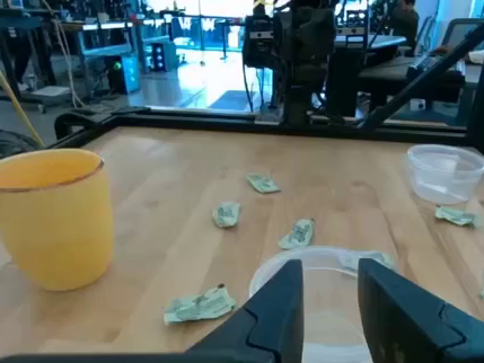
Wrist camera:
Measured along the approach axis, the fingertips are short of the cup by 0.144 metres.
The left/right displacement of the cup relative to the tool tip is 0.191 metres left.
